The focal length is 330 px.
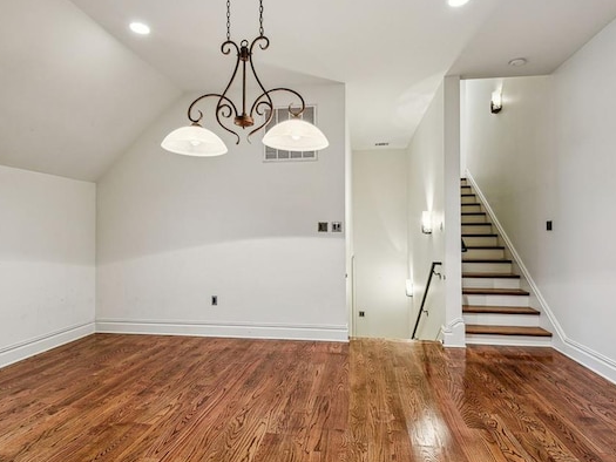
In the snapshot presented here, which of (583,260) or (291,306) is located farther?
(291,306)

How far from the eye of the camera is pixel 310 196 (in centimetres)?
393

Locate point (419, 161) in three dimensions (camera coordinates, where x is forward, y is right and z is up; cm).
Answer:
(536, 179, 111)

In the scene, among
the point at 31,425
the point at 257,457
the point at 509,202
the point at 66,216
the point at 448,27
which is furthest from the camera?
the point at 509,202

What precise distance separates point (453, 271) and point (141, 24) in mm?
3751

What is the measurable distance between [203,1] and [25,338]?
355 centimetres

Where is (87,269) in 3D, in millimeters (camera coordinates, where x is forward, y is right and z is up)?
(4155, -2733, -477)

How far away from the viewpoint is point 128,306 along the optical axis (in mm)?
4202

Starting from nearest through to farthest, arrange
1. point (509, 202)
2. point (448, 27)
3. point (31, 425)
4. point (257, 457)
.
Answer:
point (257, 457) < point (31, 425) < point (448, 27) < point (509, 202)

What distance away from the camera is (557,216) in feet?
11.3

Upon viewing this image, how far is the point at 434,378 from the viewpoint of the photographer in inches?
110

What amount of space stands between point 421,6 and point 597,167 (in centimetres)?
205

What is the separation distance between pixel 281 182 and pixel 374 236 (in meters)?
3.49

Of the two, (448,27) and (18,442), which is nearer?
(18,442)

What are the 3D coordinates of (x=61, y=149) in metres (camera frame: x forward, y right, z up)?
(3.51, -2.56, 0.84)

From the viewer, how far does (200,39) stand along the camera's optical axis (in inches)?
117

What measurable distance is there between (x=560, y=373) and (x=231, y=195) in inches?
147

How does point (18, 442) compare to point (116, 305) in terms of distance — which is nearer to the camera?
point (18, 442)

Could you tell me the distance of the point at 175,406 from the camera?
2363mm

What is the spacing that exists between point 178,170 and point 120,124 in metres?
0.78

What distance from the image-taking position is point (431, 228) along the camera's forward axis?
454cm

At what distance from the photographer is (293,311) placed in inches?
155

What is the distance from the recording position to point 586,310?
3.04m
